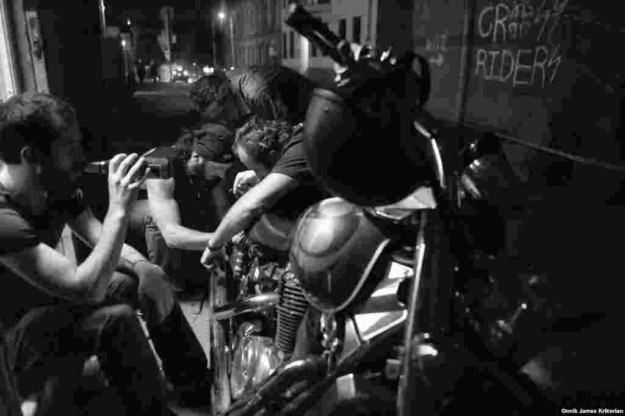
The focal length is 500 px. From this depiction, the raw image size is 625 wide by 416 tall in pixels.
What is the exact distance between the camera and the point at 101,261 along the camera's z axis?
70.8 inches

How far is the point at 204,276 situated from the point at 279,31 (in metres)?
5.72

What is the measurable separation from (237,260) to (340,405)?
142cm

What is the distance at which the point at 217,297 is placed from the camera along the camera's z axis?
2543 mm

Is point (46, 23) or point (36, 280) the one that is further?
point (46, 23)

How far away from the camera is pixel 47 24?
441 centimetres

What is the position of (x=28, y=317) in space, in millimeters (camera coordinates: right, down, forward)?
(-980, 379, 1731)

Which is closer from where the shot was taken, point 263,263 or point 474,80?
point 263,263

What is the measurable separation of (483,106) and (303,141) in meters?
2.44

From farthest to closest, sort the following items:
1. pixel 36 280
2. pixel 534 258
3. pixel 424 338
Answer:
pixel 36 280
pixel 534 258
pixel 424 338

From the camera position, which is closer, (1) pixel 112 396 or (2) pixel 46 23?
(1) pixel 112 396

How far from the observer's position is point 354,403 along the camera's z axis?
103cm

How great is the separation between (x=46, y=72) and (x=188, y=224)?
223 cm

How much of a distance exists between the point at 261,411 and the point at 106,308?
790 millimetres

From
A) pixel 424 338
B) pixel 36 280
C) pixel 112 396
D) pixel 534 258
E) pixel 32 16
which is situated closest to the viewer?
pixel 424 338

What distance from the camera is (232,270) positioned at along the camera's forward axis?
2.46 m

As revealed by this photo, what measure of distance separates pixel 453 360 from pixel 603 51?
1695 mm

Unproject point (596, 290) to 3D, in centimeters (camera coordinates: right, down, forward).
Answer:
(59, 17, 104)

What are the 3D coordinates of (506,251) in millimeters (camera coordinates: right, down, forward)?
(433, 97, 1119)

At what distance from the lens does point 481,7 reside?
10.4 feet

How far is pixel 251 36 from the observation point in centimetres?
1099

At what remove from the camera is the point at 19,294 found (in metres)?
1.83

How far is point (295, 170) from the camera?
6.59 feet
